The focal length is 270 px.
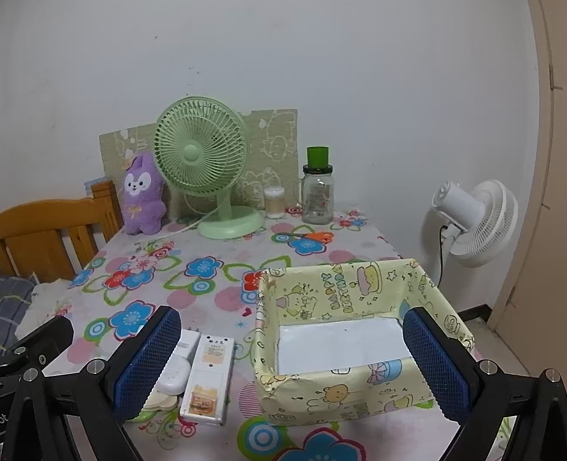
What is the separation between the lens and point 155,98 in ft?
2.051

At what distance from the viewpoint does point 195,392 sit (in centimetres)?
23.7

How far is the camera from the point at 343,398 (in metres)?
0.184

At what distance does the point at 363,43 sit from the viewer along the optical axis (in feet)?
1.992

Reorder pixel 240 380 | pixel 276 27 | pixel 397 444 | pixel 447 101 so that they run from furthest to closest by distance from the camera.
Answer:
pixel 447 101, pixel 276 27, pixel 240 380, pixel 397 444

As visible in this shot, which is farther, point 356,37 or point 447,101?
point 447,101

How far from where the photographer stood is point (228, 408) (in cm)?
24.2

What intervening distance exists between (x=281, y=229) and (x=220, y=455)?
0.519 meters

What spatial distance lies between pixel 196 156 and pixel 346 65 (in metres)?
0.486

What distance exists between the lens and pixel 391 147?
745 mm

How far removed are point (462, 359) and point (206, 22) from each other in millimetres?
822

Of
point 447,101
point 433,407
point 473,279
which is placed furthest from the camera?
point 473,279

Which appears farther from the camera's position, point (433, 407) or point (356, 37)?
point (356, 37)

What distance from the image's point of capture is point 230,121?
48.5cm

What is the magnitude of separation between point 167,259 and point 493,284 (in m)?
1.442

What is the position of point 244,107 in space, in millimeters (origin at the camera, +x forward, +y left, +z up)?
(668, 107, 331)

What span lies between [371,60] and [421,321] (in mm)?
778

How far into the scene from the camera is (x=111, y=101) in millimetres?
603

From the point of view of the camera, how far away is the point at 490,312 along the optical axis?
1.106 meters

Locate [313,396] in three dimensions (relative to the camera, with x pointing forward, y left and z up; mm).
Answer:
(180, -22, -129)

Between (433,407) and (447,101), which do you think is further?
(447,101)

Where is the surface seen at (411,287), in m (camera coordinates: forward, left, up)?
(0.308, -0.162, -0.072)

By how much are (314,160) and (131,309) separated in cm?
49.8
